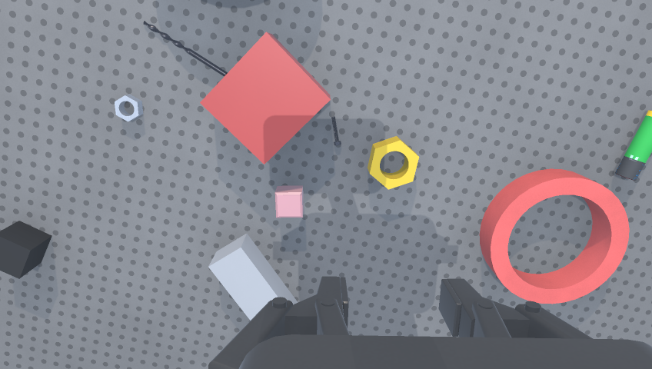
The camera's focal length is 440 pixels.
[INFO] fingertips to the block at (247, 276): 0.19 metres
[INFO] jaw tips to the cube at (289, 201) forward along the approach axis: 0.16 metres
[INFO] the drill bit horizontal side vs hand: left
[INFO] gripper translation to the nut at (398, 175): 0.03 metres right, 0.01 metres up and 0.16 metres forward
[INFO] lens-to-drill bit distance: 0.30 metres
